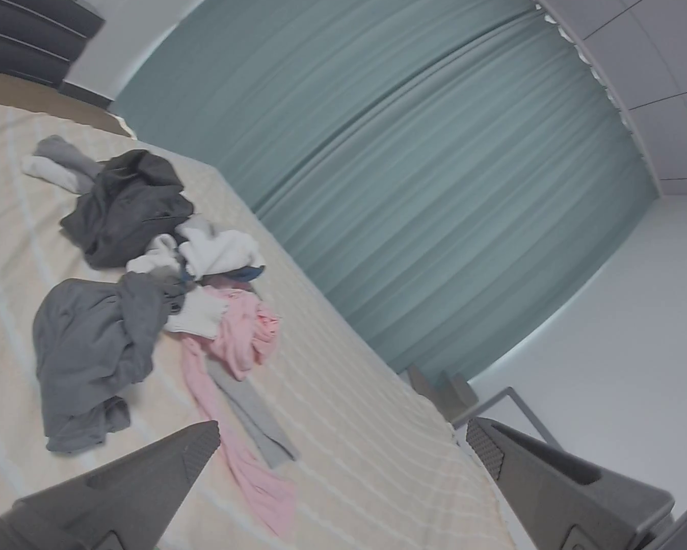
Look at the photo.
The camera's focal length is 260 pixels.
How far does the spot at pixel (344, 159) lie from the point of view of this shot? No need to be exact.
Approx. 1.4 m

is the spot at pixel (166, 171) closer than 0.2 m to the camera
Nope

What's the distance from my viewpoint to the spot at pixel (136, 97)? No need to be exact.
Approx. 1.4 m

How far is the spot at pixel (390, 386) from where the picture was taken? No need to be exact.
Approx. 1.1 m

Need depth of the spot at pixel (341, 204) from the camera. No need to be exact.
Approx. 1.5 m

